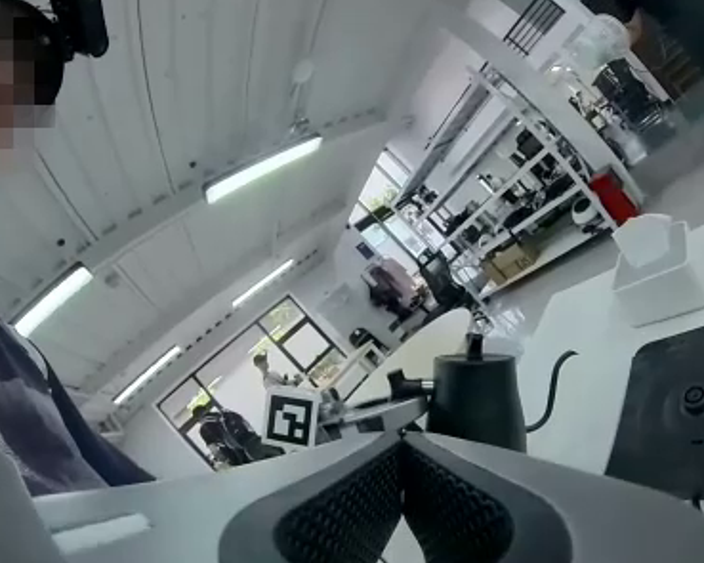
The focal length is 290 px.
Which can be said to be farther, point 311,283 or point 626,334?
point 311,283

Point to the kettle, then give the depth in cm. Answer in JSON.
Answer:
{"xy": [479, 397], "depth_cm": 27.3}

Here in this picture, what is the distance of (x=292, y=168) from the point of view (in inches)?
127.83

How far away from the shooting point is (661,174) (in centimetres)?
169.8

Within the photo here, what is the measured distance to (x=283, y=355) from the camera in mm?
4902

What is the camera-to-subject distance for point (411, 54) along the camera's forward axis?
2.699 meters

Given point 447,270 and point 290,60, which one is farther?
point 447,270

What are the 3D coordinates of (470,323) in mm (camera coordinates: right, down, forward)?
(452, 163, 1038)

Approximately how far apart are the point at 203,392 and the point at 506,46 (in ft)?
20.418

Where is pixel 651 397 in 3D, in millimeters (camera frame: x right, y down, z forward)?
(293, 118, 182)

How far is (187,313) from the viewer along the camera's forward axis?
3.684 meters

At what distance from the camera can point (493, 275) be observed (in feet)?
10.065

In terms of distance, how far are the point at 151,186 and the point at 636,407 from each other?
8.939 feet

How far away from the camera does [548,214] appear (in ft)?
8.873

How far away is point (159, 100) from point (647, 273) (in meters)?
2.341

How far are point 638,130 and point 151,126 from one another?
5499 millimetres

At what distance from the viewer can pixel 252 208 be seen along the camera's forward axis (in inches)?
131.94
